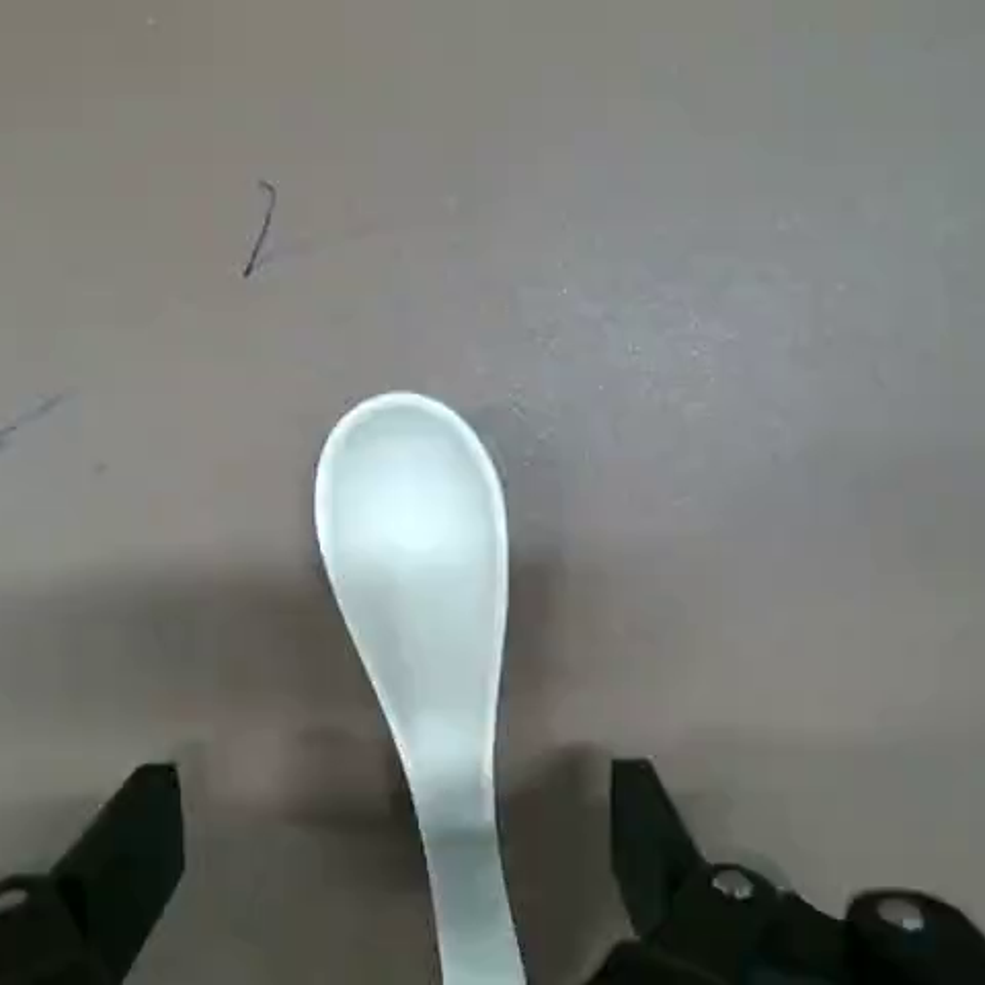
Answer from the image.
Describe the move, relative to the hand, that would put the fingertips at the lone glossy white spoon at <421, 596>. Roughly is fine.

0 cm right, 3 cm up and 1 cm forward.

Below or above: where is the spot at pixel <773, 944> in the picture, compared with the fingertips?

Below.

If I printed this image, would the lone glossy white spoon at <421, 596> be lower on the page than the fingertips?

No.

